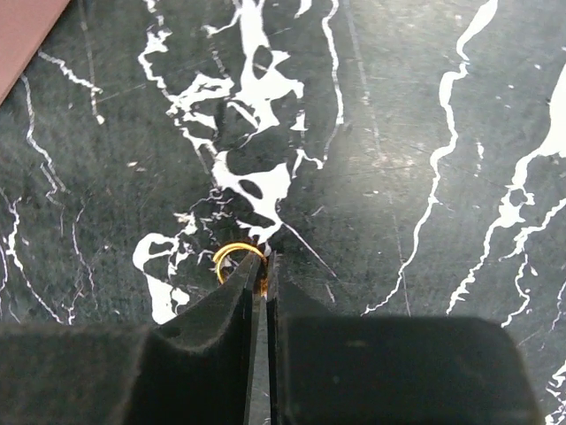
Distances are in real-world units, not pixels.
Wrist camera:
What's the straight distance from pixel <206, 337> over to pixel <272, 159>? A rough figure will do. ~0.08 m
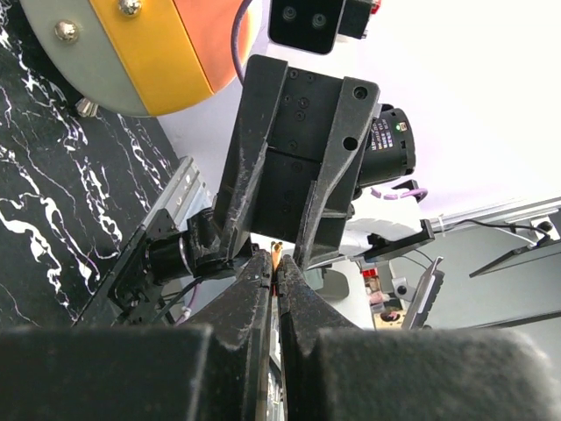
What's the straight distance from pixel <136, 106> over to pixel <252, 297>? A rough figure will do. ~0.40 m
